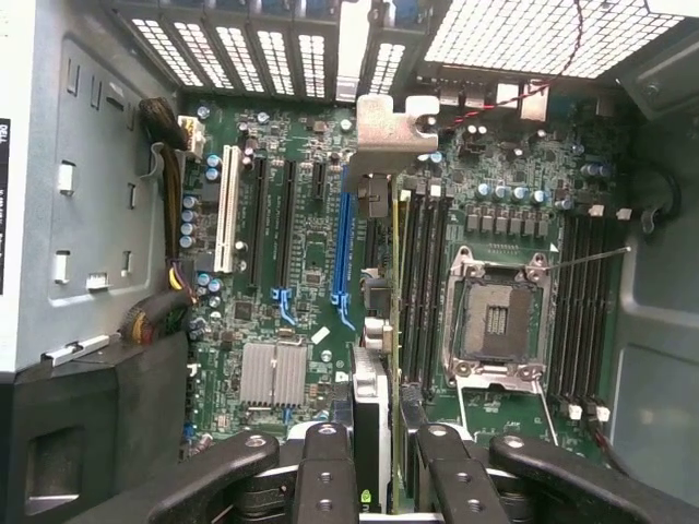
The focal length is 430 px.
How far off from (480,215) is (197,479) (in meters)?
0.27

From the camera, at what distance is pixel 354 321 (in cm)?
30.7

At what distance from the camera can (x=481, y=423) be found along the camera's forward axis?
0.32 metres

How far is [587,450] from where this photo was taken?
318 mm

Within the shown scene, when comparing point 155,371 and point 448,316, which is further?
point 448,316

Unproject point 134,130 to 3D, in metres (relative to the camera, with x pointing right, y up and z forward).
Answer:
(-0.120, 0.077, 0.240)

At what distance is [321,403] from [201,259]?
132 millimetres

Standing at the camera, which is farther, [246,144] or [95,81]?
[246,144]

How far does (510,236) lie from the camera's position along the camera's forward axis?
0.31 m

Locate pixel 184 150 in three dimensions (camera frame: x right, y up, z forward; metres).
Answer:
(-0.099, 0.071, 0.258)

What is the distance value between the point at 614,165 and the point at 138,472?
366 mm

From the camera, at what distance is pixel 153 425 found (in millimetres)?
231

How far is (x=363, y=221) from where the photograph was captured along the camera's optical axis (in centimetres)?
30.5

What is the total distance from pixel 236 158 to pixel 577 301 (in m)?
0.26

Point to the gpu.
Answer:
(371, 381)

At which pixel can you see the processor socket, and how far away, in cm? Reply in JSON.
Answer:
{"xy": [497, 318], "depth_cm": 31.2}

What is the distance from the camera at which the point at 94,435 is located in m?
0.18

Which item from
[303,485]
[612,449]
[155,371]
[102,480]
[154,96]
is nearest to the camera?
[303,485]

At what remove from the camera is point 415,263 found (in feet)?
1.01
